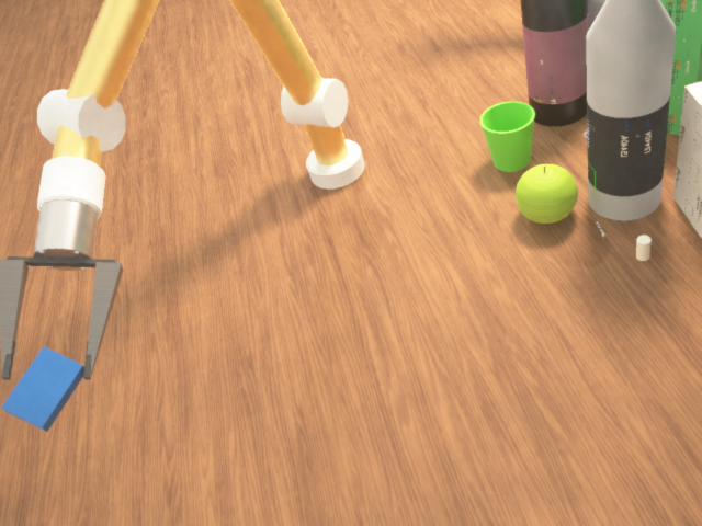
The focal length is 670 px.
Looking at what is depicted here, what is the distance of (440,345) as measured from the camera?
30.84 inches

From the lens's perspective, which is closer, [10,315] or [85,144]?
[10,315]

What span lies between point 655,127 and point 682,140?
53 millimetres

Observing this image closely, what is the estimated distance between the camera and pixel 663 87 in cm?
72.1

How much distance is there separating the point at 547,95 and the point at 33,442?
83.8 cm

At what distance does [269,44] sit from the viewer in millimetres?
858

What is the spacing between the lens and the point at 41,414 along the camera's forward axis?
0.643m

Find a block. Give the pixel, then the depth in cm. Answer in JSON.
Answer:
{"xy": [44, 389], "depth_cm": 65.2}

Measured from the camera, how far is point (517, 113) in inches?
37.67

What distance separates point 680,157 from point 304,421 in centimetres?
53.9

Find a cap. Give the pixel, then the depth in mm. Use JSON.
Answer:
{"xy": [643, 248], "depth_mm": 780}

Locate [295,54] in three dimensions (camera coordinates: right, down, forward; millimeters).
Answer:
(-73, -274, 882)

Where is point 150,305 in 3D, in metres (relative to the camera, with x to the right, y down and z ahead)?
(-0.286, 0.060, 0.962)

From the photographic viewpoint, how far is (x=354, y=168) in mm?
1027

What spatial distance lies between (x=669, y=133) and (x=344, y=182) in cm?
46.5

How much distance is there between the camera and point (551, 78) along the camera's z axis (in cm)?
95.5

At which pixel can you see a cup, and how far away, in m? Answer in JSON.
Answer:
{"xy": [512, 143], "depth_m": 0.920}

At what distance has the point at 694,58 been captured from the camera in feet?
2.768

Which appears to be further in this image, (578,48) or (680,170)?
(578,48)

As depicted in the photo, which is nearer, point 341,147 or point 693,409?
point 693,409
